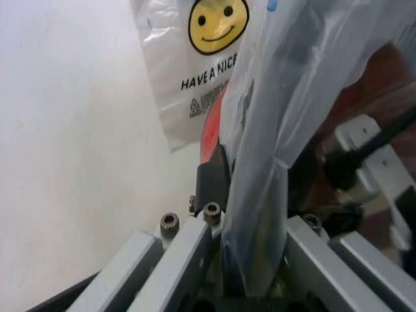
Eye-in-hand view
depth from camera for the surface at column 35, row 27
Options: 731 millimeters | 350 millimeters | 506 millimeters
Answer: 350 millimeters
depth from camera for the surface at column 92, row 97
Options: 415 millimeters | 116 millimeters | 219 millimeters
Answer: 415 millimeters
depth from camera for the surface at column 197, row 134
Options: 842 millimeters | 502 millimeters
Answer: 502 millimeters
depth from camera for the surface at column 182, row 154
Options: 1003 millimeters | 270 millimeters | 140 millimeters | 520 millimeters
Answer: 520 millimeters
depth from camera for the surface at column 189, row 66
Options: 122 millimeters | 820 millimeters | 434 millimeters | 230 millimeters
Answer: 434 millimeters
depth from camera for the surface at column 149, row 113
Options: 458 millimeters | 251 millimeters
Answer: 458 millimeters
